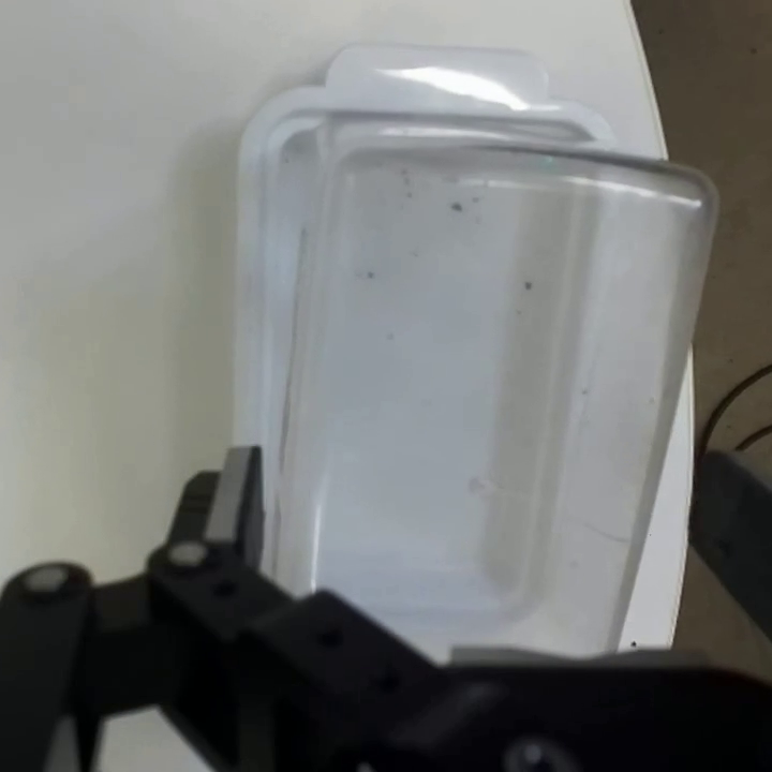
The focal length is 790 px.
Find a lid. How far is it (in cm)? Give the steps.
Pixel: (476, 253)
Opposite edges: (237, 342), (684, 360)
Size in pixels = √((684 - 237)² + (360 - 342)²) = 447 px
Real size ≈ 13.2 cm
Depth = focal length × real size / size in pixels = 790 × 13.2 / 447 = 23.3 cm
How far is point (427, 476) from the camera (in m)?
0.26
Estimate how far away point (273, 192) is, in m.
0.22
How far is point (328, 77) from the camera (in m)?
0.21
